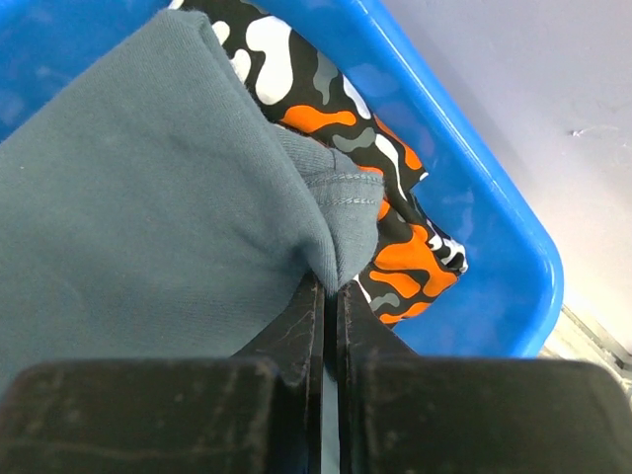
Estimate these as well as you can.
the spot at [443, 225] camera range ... 29 cm
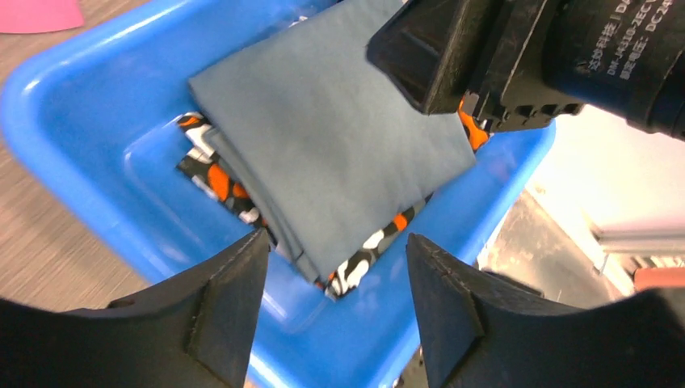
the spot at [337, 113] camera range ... 34 cm
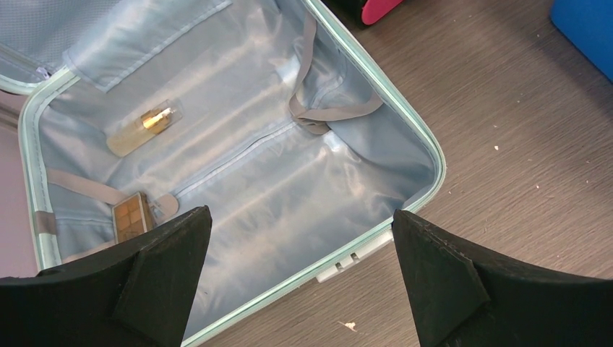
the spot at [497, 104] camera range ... 40 cm
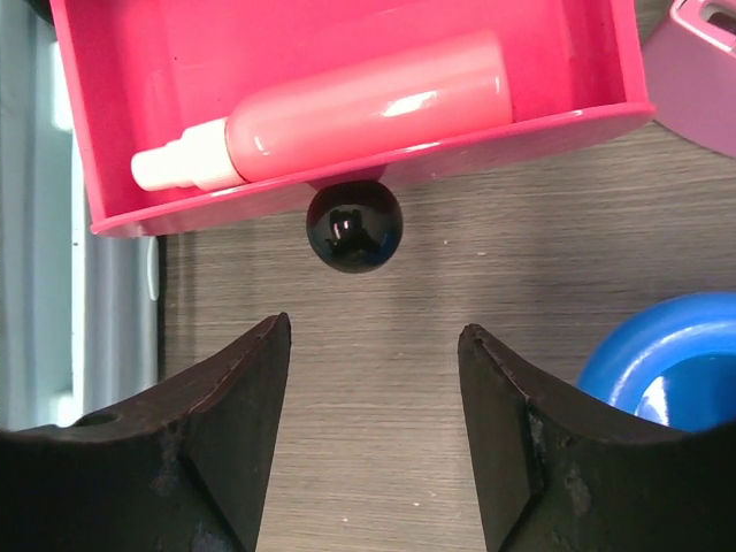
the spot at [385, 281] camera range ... 30 cm
